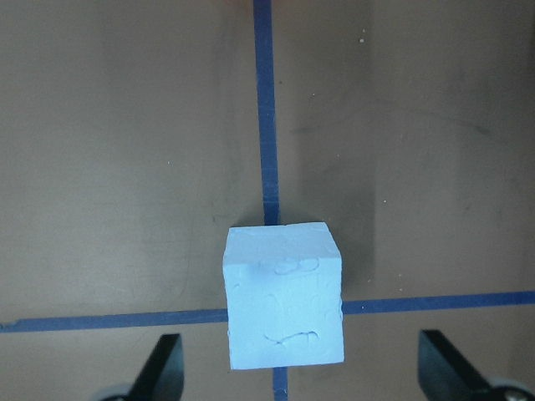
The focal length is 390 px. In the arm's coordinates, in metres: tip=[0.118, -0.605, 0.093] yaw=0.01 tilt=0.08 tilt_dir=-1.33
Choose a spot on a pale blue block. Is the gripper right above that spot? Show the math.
Pale blue block: pixel (281, 269)
Going straight down, the gripper lands at: (291, 303)
Gap right in the image ≈ -0.005 m
Gap up in the image ≈ 0.018 m
Image right, in the arm's axes = (cos(yaw), sin(yaw)) = (cos(0.01), sin(0.01)) = (1.000, 0.010)
Image up, in the arm's axes = (-sin(yaw), cos(yaw)) = (-0.010, 1.000)
Move = gap right · image right + gap up · image up = -0.005 · (1.000, 0.010) + 0.018 · (-0.010, 1.000) = (-0.005, 0.018) m
New position = tip + move = (0.118, -0.605) + (-0.005, 0.018) = (0.113, -0.587) m
Distance to move = √((-0.005)² + 0.018²) = 0.019 m
Lined up (within 0.02 m)? 0.019 < 0.02, so yes
